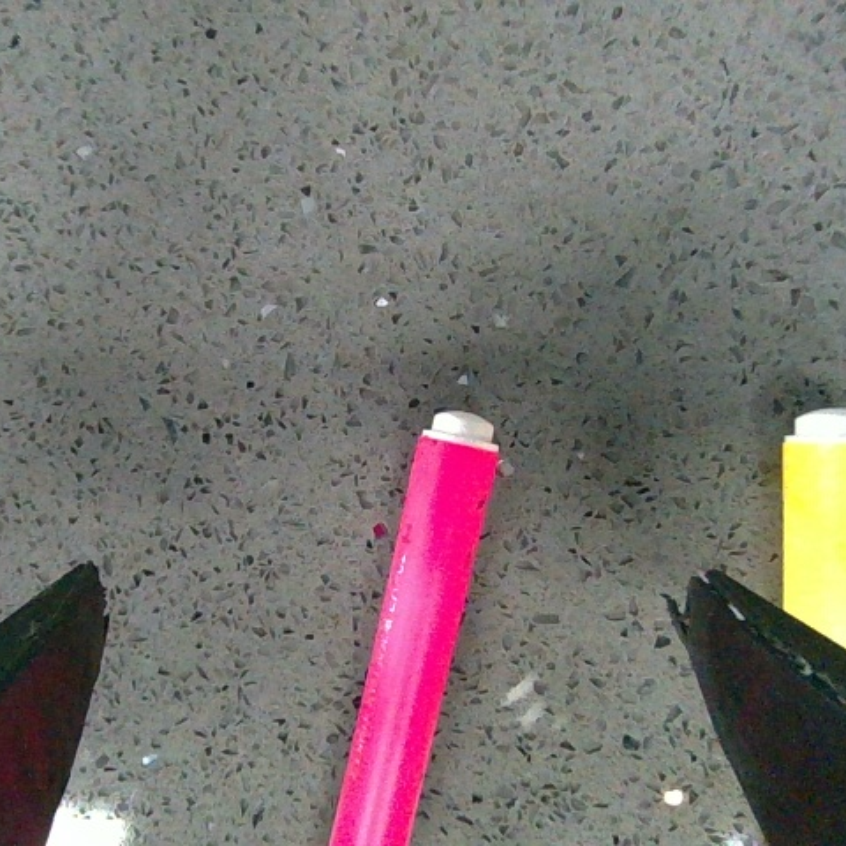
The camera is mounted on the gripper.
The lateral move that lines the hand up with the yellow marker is 8 centimetres to the right.
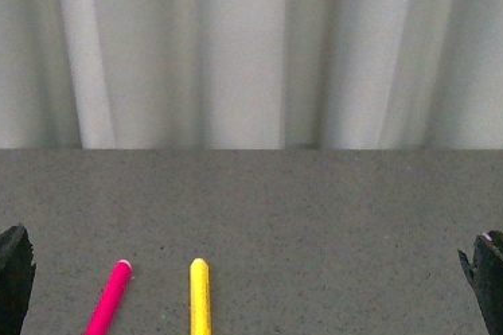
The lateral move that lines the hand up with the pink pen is 9 centimetres to the left.
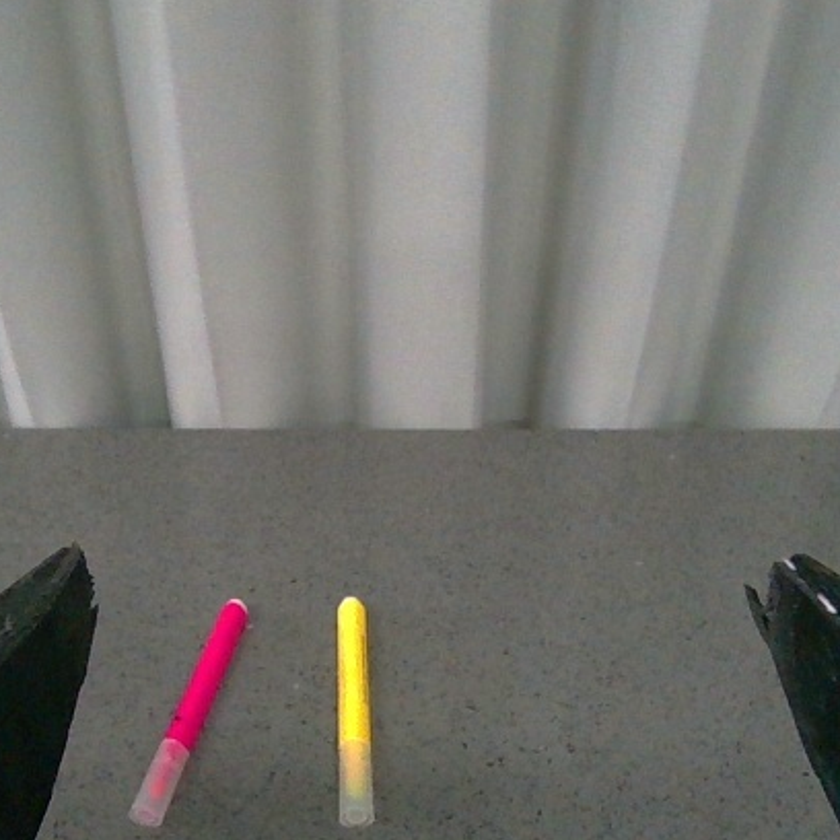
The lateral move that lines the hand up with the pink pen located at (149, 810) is 10 centimetres to the left.
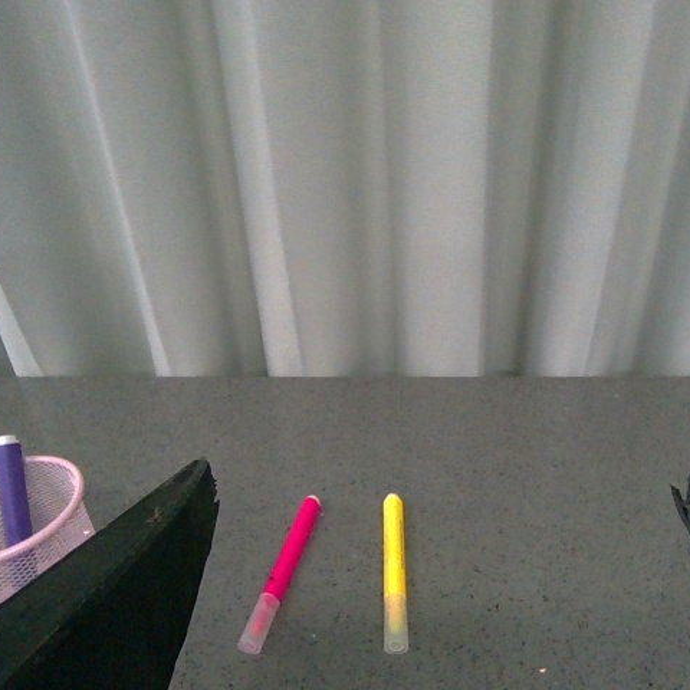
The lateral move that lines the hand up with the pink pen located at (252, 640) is 10 centimetres to the left.
